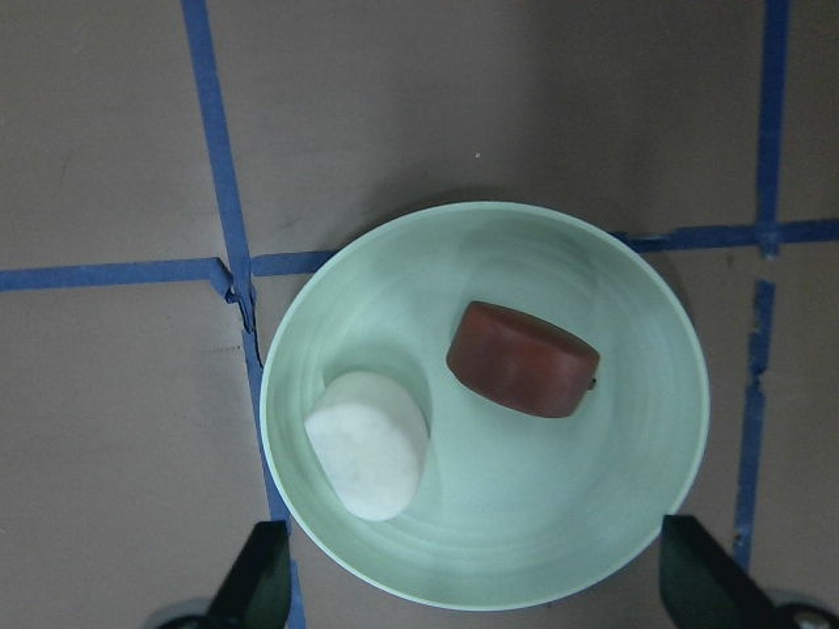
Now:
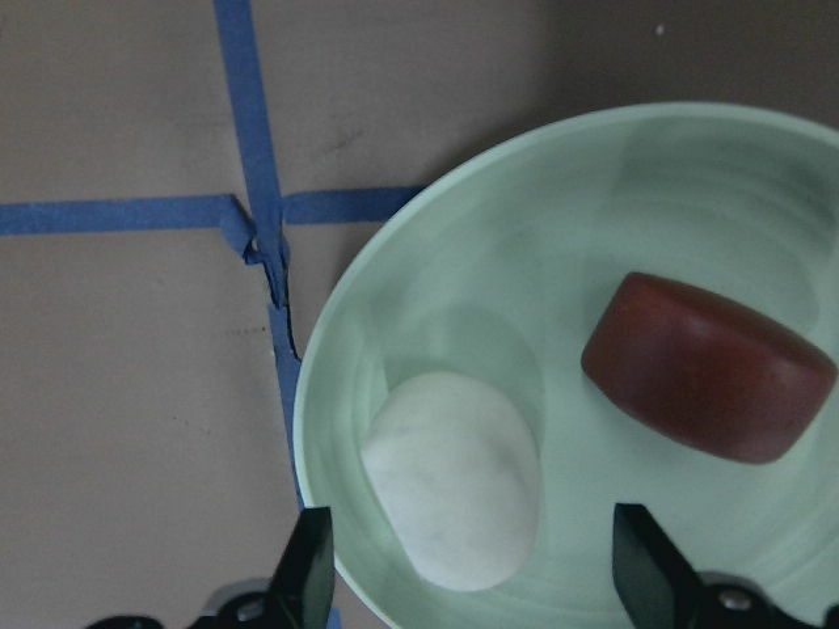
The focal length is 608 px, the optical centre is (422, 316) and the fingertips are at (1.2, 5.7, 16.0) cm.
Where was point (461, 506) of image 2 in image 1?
[369, 455]
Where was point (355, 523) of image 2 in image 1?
[303, 479]
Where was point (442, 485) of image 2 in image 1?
[356, 441]
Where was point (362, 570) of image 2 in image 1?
[308, 510]
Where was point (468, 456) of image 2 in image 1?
[372, 420]
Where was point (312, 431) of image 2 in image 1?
[273, 415]
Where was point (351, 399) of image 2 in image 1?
[299, 393]
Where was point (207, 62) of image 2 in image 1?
[202, 176]
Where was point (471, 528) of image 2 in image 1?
[377, 470]
